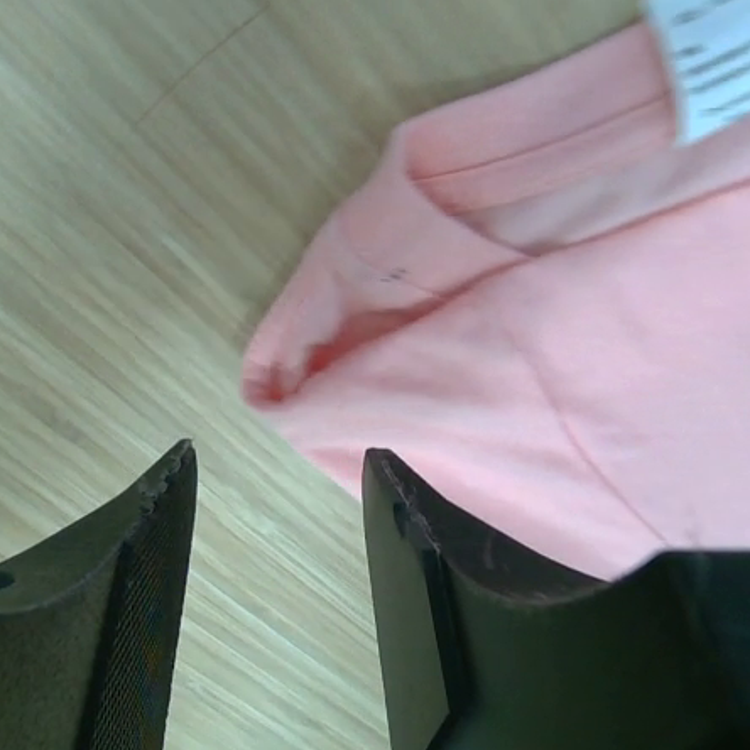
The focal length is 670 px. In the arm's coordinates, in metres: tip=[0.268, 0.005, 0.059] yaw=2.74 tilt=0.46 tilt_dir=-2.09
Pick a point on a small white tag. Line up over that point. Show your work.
Small white tag: pixel (727, 27)
Going straight down, the gripper lands at: (276, 384)
Error right in the image ≈ 0.098 m
Error up in the image ≈ 0.089 m
Image right, in the arm's axes = (cos(yaw), sin(yaw)) = (cos(2.74), sin(2.74)) = (-0.920, 0.391)
Image up, in the arm's axes = (-sin(yaw), cos(yaw)) = (-0.391, -0.920)
Move = error right × image right + error up × image up = 0.098 × (-0.920, 0.391) + 0.089 × (-0.391, -0.920) = (-0.125, -0.044) m
Target = tip + move = (0.268, 0.005) + (-0.125, -0.044) = (0.143, -0.039) m
Length of the move = √((-0.125)² + (-0.044)²) = 0.133 m
Lined up to begin with (within 0.02 m)? 0.133 ≥ 0.02, so no
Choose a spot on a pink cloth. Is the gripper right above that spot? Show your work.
Pink cloth: pixel (570, 309)
Going straight down, the gripper lands at: (276, 384)
Error right in the image ≈ 0.079 m
Error up in the image ≈ 0.023 m
Image right, in the arm's axes = (cos(yaw), sin(yaw)) = (cos(2.74), sin(2.74)) = (-0.920, 0.391)
Image up, in the arm's axes = (-sin(yaw), cos(yaw)) = (-0.391, -0.920)
Move = error right × image right + error up × image up = 0.079 × (-0.920, 0.391) + 0.023 × (-0.391, -0.920) = (-0.082, 0.010) m
Target = tip + move = (0.268, 0.005) + (-0.082, 0.010) = (0.186, 0.015) m
Length of the move = √((-0.082)² + 0.010²) = 0.083 m
Lined up (within 0.02 m)? 0.083 ≥ 0.02, so no
